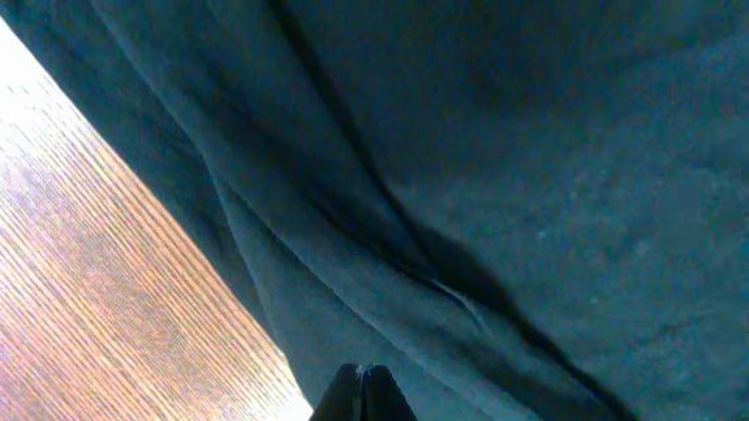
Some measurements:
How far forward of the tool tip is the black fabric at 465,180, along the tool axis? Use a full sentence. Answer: Only counting the approach direction, the black fabric at 465,180 is forward of the fingertip plane by 72 millimetres.
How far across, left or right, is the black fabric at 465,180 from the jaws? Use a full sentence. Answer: The left/right gap between the gripper fingers and the black fabric at 465,180 measures 36 millimetres right.
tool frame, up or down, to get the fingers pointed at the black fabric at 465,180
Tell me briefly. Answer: You'd move up.
